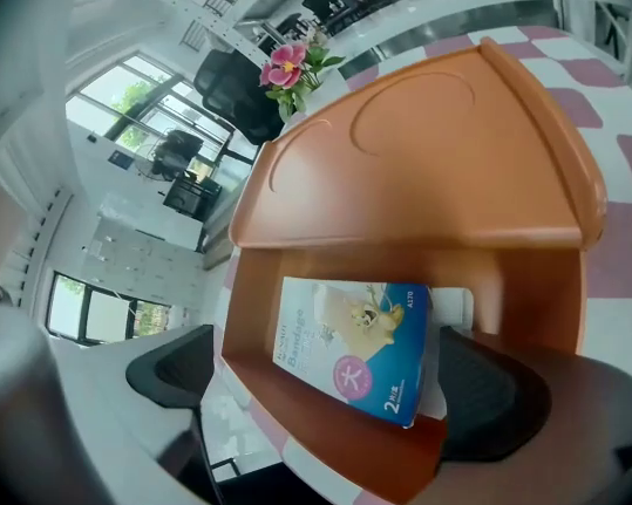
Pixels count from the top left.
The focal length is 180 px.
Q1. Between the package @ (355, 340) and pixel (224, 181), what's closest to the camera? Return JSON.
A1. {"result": "package @ (355, 340)"}

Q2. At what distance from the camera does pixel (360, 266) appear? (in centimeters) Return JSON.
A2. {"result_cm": 14.3}

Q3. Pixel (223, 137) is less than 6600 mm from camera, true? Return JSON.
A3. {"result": true}

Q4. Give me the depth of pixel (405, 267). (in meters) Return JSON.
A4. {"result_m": 0.118}

